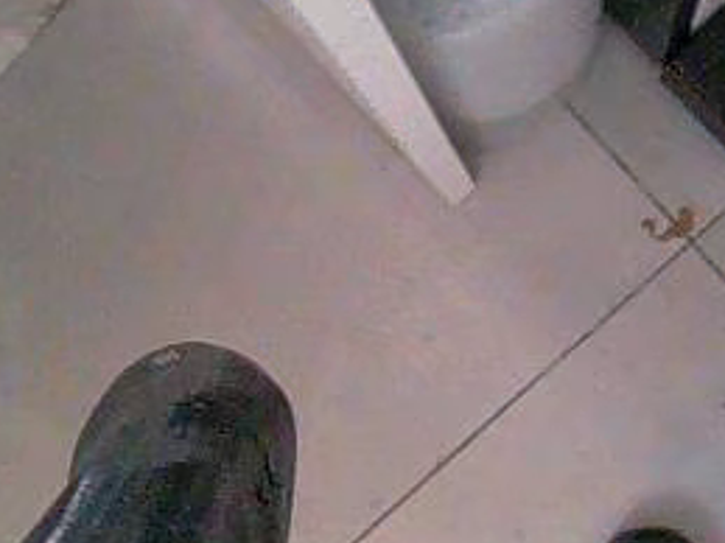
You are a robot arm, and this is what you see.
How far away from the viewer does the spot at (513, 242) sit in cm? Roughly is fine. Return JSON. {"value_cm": 66}
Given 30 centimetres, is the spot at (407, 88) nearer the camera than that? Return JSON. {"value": false}
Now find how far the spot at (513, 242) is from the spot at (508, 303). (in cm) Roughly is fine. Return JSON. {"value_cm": 4}
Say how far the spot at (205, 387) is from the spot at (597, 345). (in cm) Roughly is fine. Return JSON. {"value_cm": 58}
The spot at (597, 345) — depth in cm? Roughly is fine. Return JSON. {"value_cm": 64}
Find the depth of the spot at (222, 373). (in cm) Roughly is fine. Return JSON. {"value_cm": 9}
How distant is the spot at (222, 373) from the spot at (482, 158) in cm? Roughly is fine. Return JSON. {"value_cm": 59}
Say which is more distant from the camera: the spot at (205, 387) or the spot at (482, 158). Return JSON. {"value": "spot at (482, 158)"}
